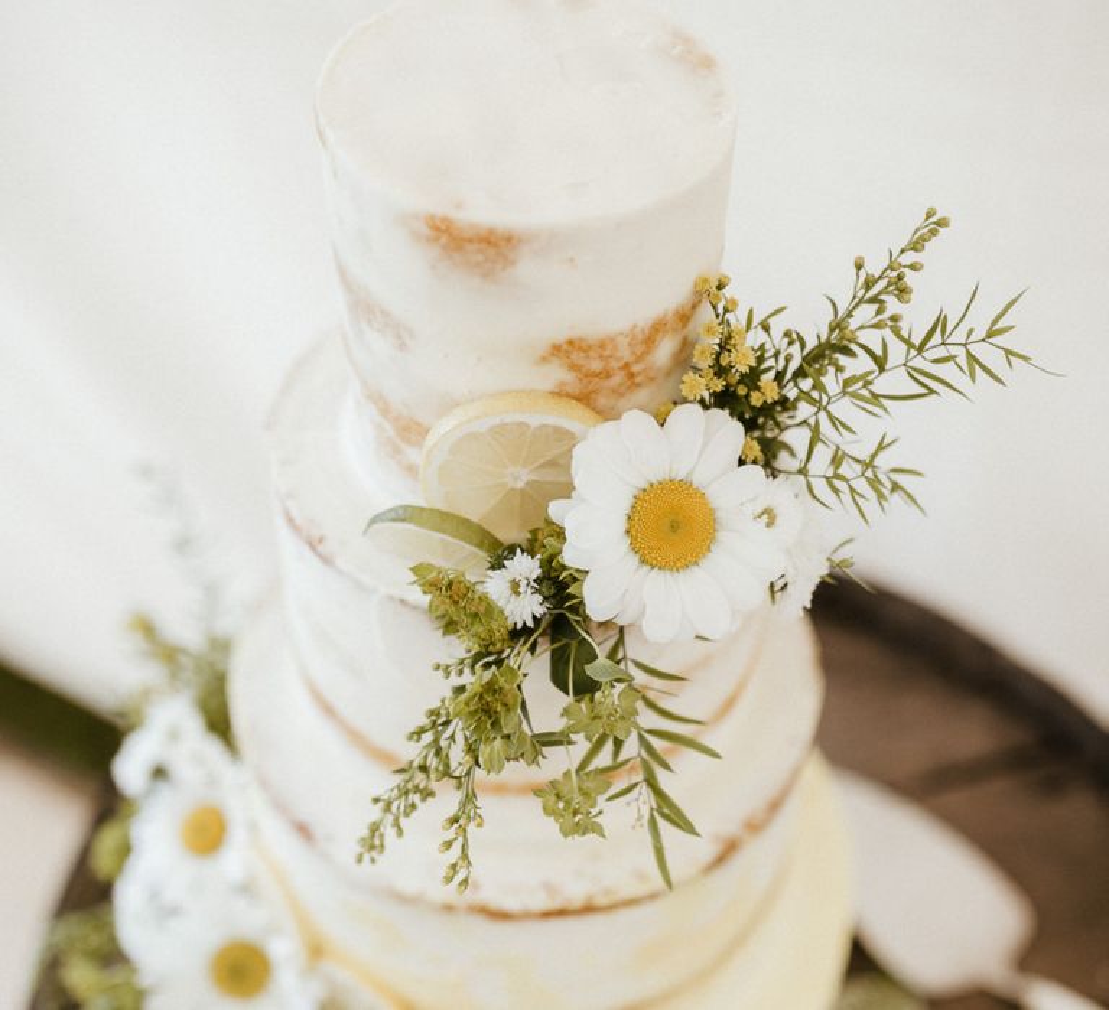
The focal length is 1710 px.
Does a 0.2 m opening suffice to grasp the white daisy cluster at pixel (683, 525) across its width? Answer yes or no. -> yes
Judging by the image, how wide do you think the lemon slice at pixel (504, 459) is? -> 0.057 m
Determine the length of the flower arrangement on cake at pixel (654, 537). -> 0.246 m
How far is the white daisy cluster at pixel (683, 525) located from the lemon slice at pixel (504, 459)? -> 0.062 m
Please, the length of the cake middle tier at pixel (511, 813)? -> 0.196 m
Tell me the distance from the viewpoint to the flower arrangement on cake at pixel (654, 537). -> 0.478 m
